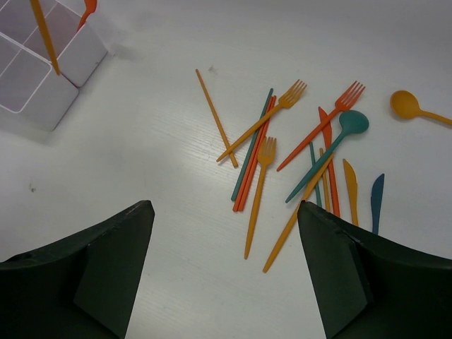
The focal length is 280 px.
If the hand keeps moving straight where it points, how far until the fingertips are level with the orange utensil at (346,102)? A rough figure will do. Tell me briefly. Answer: Still 26 centimetres.
The teal spoon at (354,121): still ahead of the fingertips after they advance 28 centimetres in the direction they face? Answer: No
21 centimetres forward along the gripper axis — would that still leave it short of the teal utensil at (269,97)? Answer: Yes
Should the hand be moved left or right to match up with the teal utensil at (269,97)? Tell me briefly. Answer: Pretty sure it's right.
what's the side-to-side gap from the fingers to the teal spoon at (354,121)
A rough figure will do. Tell me briefly. Answer: It's 18 centimetres to the right.
